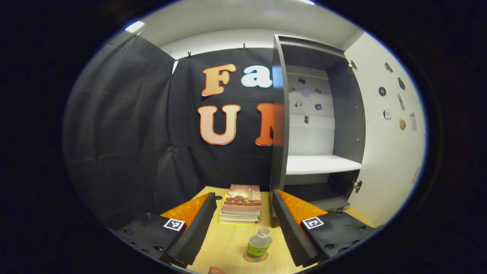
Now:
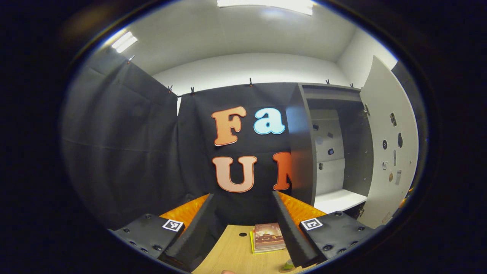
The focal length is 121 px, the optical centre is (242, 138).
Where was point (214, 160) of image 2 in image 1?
[199, 109]
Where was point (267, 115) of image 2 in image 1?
[255, 71]
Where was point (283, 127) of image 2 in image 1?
[270, 81]
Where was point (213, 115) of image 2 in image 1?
[204, 71]
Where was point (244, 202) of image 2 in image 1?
[223, 157]
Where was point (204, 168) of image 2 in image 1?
[190, 120]
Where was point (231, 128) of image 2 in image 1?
[219, 81]
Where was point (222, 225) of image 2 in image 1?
[201, 185]
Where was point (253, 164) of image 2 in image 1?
[236, 113]
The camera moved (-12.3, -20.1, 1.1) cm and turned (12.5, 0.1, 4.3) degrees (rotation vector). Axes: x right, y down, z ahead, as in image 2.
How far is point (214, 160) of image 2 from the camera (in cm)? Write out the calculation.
Match in image 1: (199, 109)
Lens distortion: too large to triangulate
Depth ≈ 85.7 cm
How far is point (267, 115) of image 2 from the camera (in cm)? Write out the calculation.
Match in image 1: (255, 71)
Lens distortion: too large to triangulate
Depth ≈ 90.4 cm
